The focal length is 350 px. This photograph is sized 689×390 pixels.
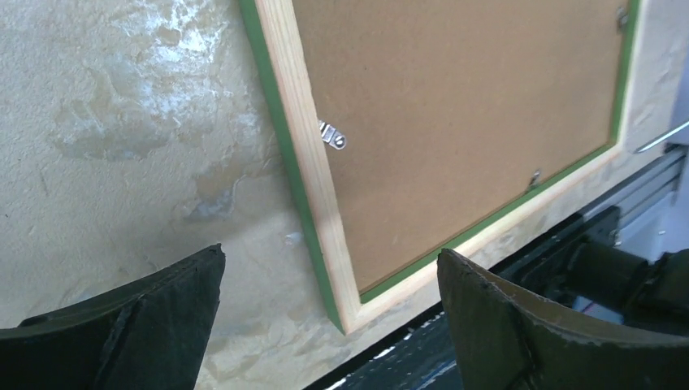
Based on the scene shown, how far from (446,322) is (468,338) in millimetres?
204

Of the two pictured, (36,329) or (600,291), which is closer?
(36,329)

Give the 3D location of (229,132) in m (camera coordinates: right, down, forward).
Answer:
(-0.054, -0.030, 0.157)

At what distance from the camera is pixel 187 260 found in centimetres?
12.1

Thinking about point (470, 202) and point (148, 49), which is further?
point (470, 202)

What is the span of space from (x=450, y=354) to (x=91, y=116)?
31.8 cm

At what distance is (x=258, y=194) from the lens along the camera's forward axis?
0.173 meters

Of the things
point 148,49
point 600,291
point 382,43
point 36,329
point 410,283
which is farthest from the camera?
point 600,291

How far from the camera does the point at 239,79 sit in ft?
0.500

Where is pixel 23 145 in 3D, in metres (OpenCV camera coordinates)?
(-0.114, -0.018, 0.120)

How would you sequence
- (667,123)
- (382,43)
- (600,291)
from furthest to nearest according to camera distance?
1. (667,123)
2. (600,291)
3. (382,43)

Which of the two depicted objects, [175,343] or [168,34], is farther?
[168,34]

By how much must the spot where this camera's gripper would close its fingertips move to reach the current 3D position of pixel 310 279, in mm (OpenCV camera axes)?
(-15, 23, 57)

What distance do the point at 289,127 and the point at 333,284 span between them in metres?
0.096

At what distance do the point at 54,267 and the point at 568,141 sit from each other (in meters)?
0.375

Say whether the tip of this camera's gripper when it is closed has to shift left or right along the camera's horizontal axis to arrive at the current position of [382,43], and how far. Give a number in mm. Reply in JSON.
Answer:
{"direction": "right", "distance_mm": 24}

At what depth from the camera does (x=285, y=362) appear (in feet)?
0.700

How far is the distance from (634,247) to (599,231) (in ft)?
0.544

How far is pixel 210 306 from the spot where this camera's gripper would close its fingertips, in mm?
51

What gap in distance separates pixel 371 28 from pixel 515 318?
14.3cm

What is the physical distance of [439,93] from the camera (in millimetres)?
207

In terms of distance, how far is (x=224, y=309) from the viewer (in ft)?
0.593

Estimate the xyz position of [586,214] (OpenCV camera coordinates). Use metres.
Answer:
(0.271, 0.019, 0.397)

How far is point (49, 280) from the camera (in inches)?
5.35

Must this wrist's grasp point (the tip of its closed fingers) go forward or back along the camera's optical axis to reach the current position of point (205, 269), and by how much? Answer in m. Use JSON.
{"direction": "back", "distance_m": 0.022}

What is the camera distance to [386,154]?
0.664 feet

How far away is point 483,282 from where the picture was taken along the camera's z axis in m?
0.104
